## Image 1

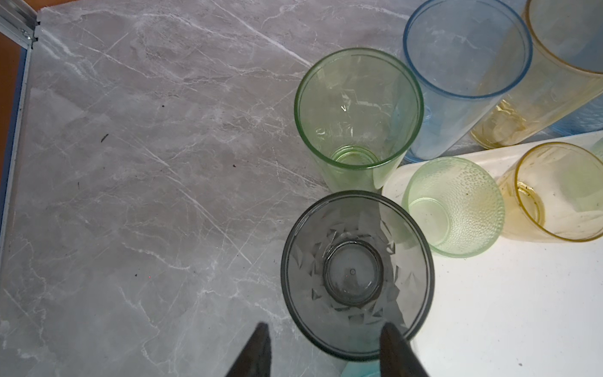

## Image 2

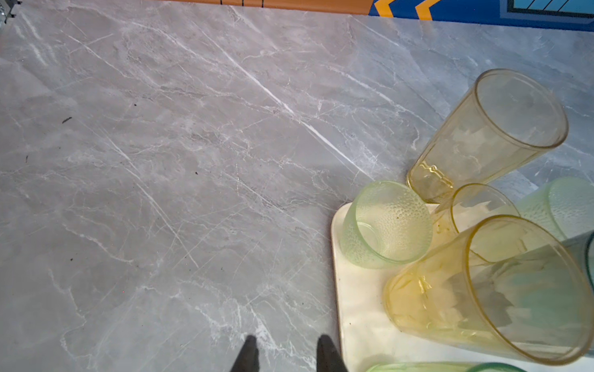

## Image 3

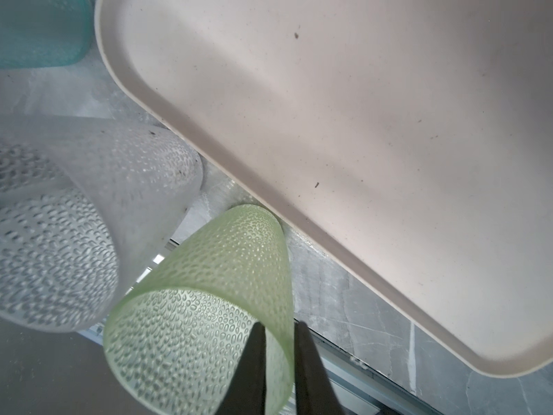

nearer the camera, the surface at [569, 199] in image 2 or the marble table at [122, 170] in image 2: The surface at [569, 199] in image 2.
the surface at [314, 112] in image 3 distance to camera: 0.142 m.
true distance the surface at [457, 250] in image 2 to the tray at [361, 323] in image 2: 0.139 m.
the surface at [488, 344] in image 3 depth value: 0.192 m.
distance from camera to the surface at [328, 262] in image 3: 0.185 m.
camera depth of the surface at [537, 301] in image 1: 0.252 m.
